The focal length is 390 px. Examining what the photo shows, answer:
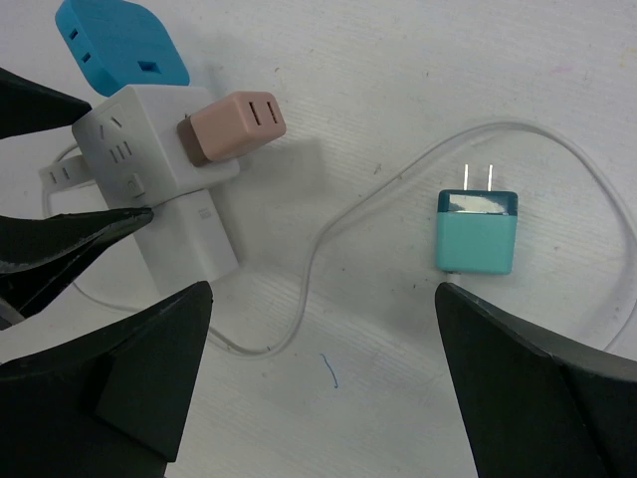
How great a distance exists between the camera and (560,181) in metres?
0.220

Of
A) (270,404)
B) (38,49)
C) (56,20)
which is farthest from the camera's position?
(38,49)

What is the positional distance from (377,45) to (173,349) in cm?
22.3

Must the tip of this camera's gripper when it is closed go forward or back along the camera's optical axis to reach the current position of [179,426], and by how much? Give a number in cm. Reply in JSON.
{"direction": "back", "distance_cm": 3.0}

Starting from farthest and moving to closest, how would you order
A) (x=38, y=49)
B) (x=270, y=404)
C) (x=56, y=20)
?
(x=38, y=49) → (x=270, y=404) → (x=56, y=20)

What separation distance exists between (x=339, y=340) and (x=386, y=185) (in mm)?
104

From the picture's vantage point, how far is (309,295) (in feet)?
0.857

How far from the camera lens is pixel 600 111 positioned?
8.46 inches

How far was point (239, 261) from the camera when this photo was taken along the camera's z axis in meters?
0.276

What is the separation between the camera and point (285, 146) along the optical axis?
10.52 inches

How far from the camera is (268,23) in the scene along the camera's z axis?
0.272 metres

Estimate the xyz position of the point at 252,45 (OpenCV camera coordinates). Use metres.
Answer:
(-0.053, -0.141, 0.275)

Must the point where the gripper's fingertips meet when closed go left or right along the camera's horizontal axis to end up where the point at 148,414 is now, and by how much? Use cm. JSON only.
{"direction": "left", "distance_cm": 4.4}

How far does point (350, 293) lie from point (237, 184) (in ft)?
0.362

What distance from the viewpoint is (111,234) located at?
0.200 m

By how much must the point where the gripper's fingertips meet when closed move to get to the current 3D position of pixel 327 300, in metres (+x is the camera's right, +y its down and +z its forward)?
(0.002, 0.018, 0.108)

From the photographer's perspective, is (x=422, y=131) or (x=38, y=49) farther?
(x=38, y=49)

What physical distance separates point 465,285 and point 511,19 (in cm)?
15.9

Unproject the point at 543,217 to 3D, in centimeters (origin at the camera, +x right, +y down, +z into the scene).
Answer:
(12.4, -1.6, 22.2)

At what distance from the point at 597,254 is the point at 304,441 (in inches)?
8.41

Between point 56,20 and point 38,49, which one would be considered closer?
point 56,20

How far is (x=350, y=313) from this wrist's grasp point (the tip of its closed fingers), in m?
0.108

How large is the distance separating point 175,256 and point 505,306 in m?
0.201

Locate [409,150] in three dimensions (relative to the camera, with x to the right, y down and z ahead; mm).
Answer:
(52, -59, 244)

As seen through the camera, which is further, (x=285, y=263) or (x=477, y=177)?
(x=285, y=263)

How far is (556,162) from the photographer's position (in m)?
0.221

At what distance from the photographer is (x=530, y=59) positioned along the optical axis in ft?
0.739
